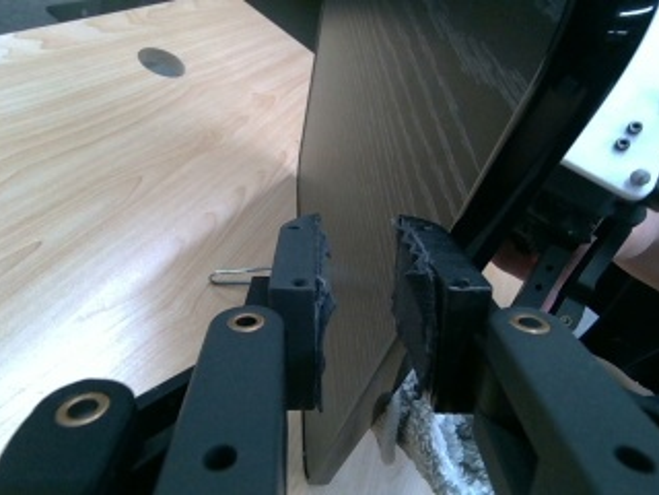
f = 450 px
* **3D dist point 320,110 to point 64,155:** 8 inches
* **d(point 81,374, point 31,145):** 7 inches
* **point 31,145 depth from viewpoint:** 13 inches
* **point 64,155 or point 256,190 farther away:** point 256,190
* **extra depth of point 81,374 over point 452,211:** 6 inches
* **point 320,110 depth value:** 13 inches
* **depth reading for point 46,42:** 16 inches
